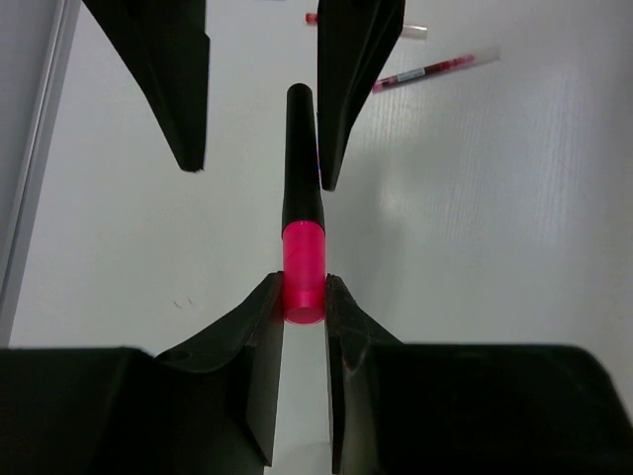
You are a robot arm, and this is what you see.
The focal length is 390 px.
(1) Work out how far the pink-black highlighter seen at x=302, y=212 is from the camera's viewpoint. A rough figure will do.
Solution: About 6 in from the camera.
